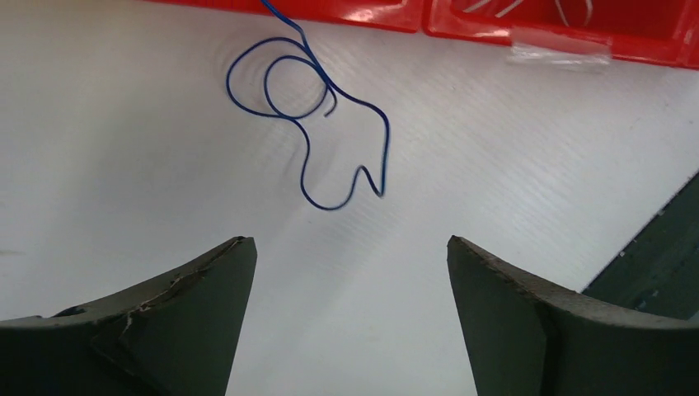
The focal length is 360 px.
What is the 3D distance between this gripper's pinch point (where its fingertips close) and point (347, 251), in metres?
0.108

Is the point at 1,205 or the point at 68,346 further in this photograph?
the point at 1,205

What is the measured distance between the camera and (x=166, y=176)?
21.7 centimetres

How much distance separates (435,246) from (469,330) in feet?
0.484

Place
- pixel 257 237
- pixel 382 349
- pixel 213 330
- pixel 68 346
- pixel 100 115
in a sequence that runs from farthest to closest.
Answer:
pixel 382 349
pixel 257 237
pixel 100 115
pixel 213 330
pixel 68 346

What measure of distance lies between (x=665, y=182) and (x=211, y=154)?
33.8 centimetres

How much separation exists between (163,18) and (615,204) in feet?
1.096

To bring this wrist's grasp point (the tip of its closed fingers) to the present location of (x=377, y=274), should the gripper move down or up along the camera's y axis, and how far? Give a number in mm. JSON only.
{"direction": "down", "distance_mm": 36}

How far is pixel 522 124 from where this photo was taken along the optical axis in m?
0.240

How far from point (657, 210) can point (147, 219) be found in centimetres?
38.4

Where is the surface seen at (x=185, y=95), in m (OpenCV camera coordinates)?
(-0.096, -0.060, 0.202)

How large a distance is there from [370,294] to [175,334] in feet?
0.658

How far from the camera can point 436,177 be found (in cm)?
24.5

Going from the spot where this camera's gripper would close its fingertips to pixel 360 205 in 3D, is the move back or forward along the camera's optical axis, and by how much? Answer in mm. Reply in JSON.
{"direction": "forward", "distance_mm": 95}

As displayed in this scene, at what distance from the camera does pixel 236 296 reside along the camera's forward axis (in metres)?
0.127

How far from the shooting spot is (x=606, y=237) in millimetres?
290

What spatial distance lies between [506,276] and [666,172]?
0.271 m

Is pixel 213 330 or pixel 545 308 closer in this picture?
pixel 545 308

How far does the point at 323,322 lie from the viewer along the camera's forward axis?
27.8 cm

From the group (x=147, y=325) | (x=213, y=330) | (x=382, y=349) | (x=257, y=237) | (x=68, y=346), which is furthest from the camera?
(x=382, y=349)

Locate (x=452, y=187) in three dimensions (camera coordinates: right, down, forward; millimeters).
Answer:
(69, -9, 250)

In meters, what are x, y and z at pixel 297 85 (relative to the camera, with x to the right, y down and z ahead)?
(-0.034, -0.067, 0.209)

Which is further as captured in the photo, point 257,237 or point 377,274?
point 377,274

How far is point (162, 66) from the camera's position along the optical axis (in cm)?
19.4

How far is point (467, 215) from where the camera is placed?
0.856 feet

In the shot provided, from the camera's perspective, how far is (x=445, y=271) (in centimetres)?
27.7

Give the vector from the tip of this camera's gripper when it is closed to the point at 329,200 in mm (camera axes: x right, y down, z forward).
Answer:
(-15, -18, 90)
